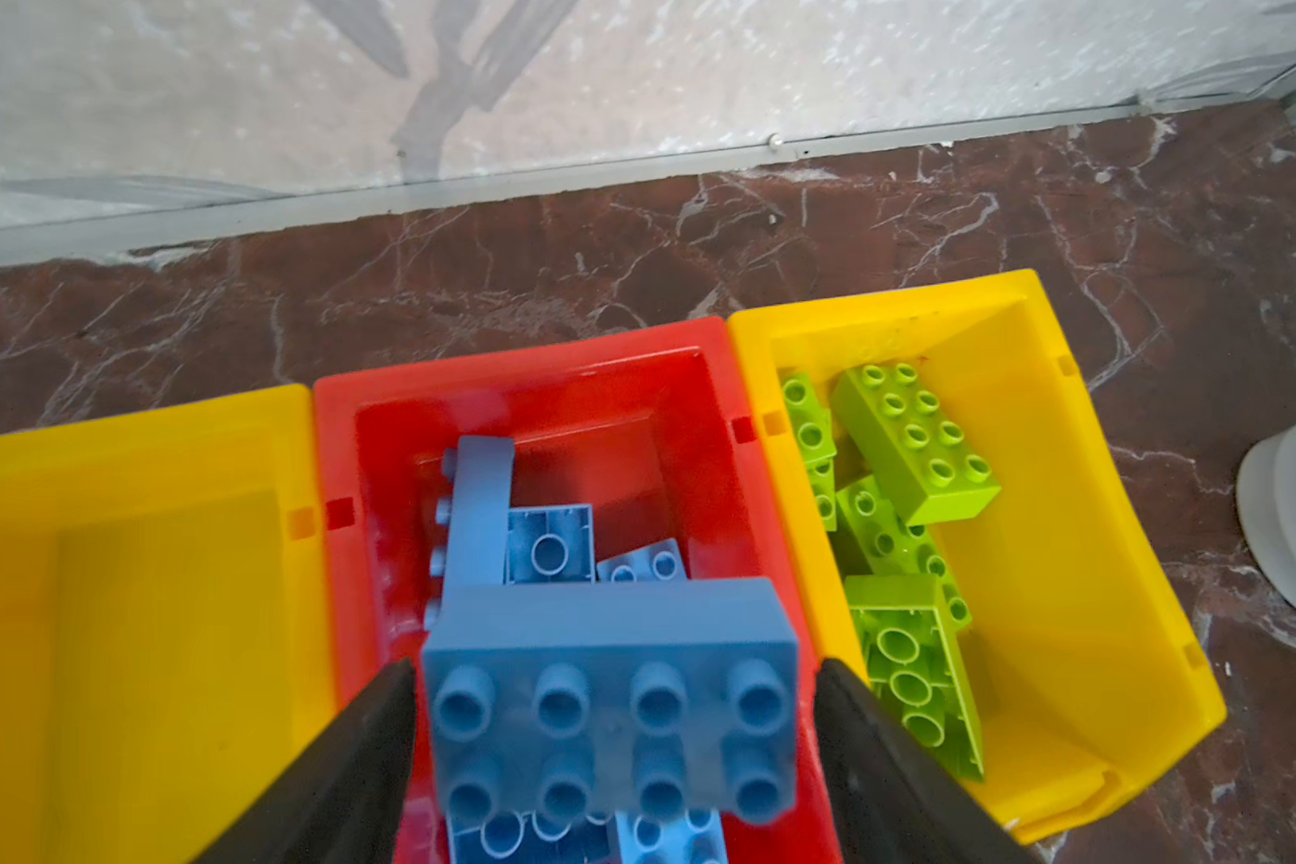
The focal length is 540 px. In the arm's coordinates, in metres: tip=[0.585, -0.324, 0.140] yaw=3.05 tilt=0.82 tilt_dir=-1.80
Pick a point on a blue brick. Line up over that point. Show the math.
Blue brick: at (608, 705)
Where the gripper would land: (613, 688)
Offset right in the image ~ -0.003 m
Offset up in the image ~ 0.001 m
Image right, in the arm's axes = (cos(yaw), sin(yaw)) = (cos(3.05), sin(3.05)) = (-0.996, 0.091)
Image up, in the arm's axes = (-sin(yaw), cos(yaw)) = (-0.091, -0.996)
Move = offset right * image right + offset up * image up = -0.003 * (-0.996, 0.091) + 0.001 * (-0.091, -0.996) = (0.003, -0.001) m
Goal = tip + move = (0.585, -0.324) + (0.003, -0.001) = (0.588, -0.325) m
Distance to move = sqrt(0.003**2 + (-0.001)**2) = 0.003 m
Lined up before the move (within 0.02 m)? 0.003 < 0.02, so yes
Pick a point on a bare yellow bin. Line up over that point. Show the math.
Bare yellow bin: at (99, 442)
Where the gripper would land: (613, 688)
Offset right in the image ~ -0.122 m
Offset up in the image ~ 0.048 m
Image right, in the arm's axes = (cos(yaw), sin(yaw)) = (cos(3.05), sin(3.05)) = (-0.996, 0.091)
Image up, in the arm's axes = (-sin(yaw), cos(yaw)) = (-0.091, -0.996)
Move = offset right * image right + offset up * image up = -0.122 * (-0.996, 0.091) + 0.048 * (-0.091, -0.996) = (0.117, -0.059) m
Goal = tip + move = (0.585, -0.324) + (0.117, -0.059) = (0.702, -0.383) m
Distance to move = sqrt(0.117**2 + (-0.059)**2) = 0.131 m
Lined up before the move (within 0.02 m)? 0.131 >= 0.02, so no
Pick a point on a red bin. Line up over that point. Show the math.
Red bin: at (514, 365)
Where the gripper would land: (613, 688)
Offset right in the image ~ -0.023 m
Offset up in the image ~ 0.072 m
Image right, in the arm's axes = (cos(yaw), sin(yaw)) = (cos(3.05), sin(3.05)) = (-0.996, 0.091)
Image up, in the arm's axes = (-sin(yaw), cos(yaw)) = (-0.091, -0.996)
Move = offset right * image right + offset up * image up = -0.023 * (-0.996, 0.091) + 0.072 * (-0.091, -0.996) = (0.016, -0.074) m
Goal = tip + move = (0.585, -0.324) + (0.016, -0.074) = (0.601, -0.398) m
Distance to move = sqrt(0.016**2 + (-0.074)**2) = 0.076 m
Lined up before the move (within 0.02 m)? 0.076 >= 0.02, so no
